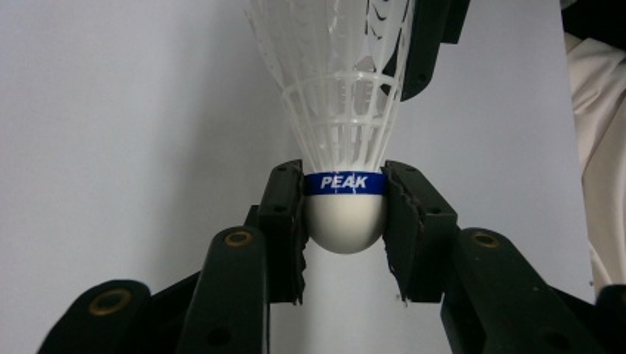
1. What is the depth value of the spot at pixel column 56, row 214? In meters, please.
0.194 m
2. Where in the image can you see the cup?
no cup in this image
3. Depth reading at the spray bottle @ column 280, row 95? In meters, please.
not in this picture
